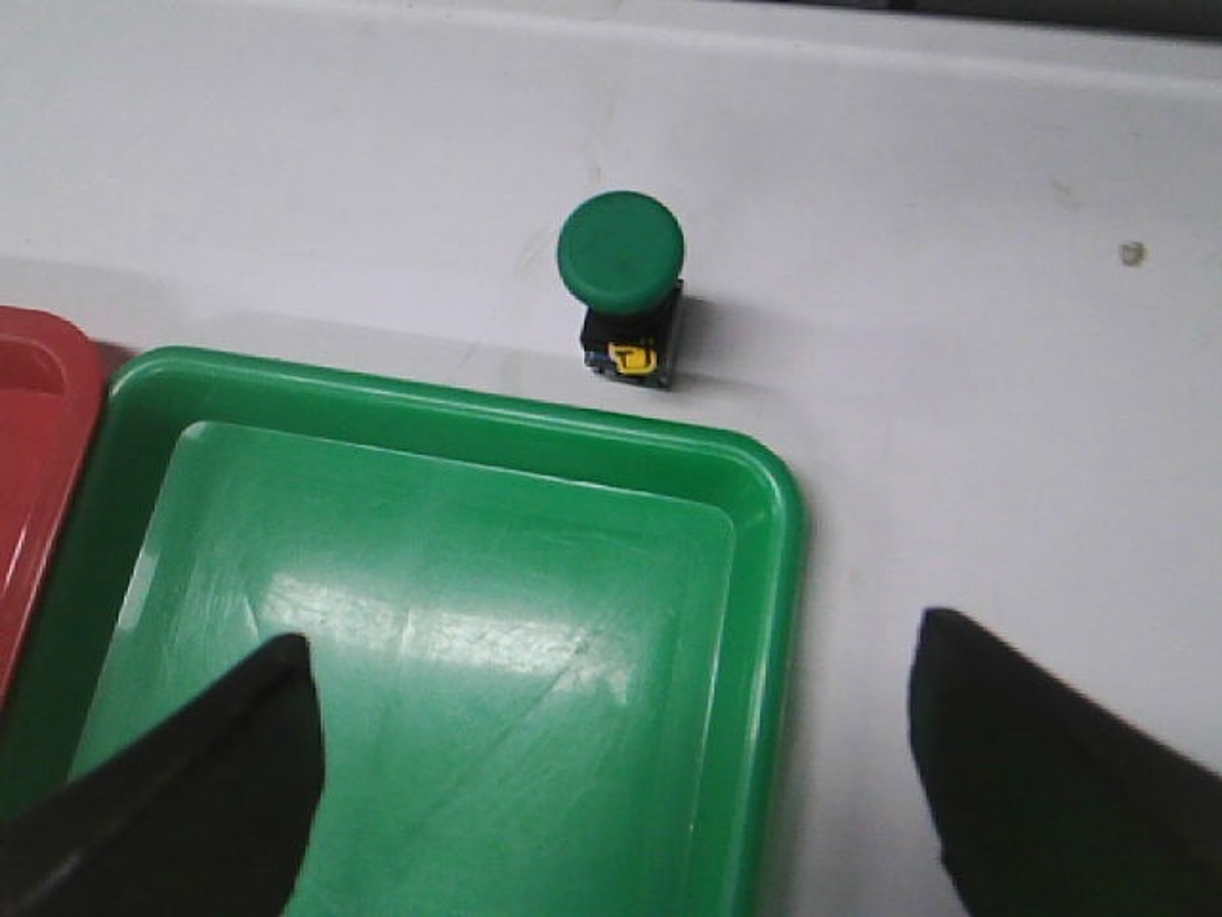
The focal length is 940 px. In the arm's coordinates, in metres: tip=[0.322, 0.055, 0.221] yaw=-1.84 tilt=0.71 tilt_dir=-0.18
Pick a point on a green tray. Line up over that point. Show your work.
Green tray: pixel (541, 593)
Going straight down, the gripper lands at: (680, 743)
Offset right in the picture ≈ -0.045 m
Offset up in the picture ≈ 0.051 m
Picture right, in the arm's axes = (cos(yaw), sin(yaw)) = (cos(-1.84), sin(-1.84)) = (-0.266, -0.964)
Picture up, in the arm's axes = (-sin(yaw), cos(yaw)) = (0.964, -0.266)
Move = offset right × picture right + offset up × picture up = -0.045 × (-0.266, -0.964) + 0.051 × (0.964, -0.266) = (0.061, 0.030) m
Goal = tip + move = (0.322, 0.055) + (0.061, 0.030) = (0.383, 0.085) m
Length of the move = √(0.061² + 0.030²) = 0.068 m
Lined up before the move (within 0.02 m)? 0.068 ≥ 0.02, so no
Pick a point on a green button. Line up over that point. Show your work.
Green button: pixel (621, 239)
Going straight down, the gripper lands at: (680, 743)
Offset right in the picture ≈ -0.008 m
Offset up in the picture ≈ 0.140 m
Picture right, in the arm's axes = (cos(yaw), sin(yaw)) = (cos(-1.84), sin(-1.84)) = (-0.266, -0.964)
Picture up, in the arm's axes = (-sin(yaw), cos(yaw)) = (0.964, -0.266)
Move = offset right × picture right + offset up × picture up = -0.008 × (-0.266, -0.964) + 0.140 × (0.964, -0.266) = (0.137, -0.030) m
Goal = tip + move = (0.322, 0.055) + (0.137, -0.030) = (0.459, 0.025) m
Length of the move = √(0.137² + (-0.030)²) = 0.140 m
Lined up before the move (within 0.02 m)? 0.140 ≥ 0.02, so no
